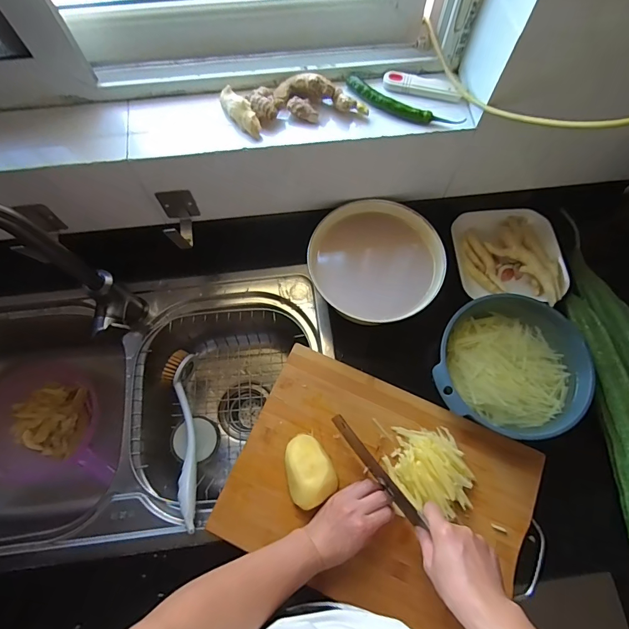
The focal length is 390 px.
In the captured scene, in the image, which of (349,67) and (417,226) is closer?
(349,67)

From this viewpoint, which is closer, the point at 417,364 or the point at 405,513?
the point at 405,513

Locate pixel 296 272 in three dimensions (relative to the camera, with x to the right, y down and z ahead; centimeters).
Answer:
(-3.2, -7.4, 68.5)

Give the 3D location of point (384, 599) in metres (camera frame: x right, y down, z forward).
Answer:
(0.091, 0.370, 0.505)

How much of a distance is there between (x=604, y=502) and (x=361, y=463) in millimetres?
432

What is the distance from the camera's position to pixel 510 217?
0.687 meters

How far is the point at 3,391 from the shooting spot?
78.5cm

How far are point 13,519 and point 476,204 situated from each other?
3.194 feet

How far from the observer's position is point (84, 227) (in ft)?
2.054

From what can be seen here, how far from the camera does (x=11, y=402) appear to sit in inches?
30.96

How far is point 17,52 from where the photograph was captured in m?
0.445

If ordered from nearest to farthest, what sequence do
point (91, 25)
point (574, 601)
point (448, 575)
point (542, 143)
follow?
point (448, 575), point (91, 25), point (542, 143), point (574, 601)

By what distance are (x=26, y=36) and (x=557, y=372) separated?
812 millimetres

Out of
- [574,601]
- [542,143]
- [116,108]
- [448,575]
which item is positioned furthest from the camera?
[574,601]

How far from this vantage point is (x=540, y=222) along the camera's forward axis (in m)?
0.673

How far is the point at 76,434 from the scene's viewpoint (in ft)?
2.560

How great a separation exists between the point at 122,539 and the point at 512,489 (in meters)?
0.542

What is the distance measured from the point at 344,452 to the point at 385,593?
0.591ft

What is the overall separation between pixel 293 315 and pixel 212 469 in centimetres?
30.2

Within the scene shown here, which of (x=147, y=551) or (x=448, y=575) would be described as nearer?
(x=448, y=575)

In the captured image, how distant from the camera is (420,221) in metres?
0.597

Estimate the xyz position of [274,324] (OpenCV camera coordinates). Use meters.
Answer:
(-0.069, 0.018, 0.680)

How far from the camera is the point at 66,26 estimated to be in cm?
43.6
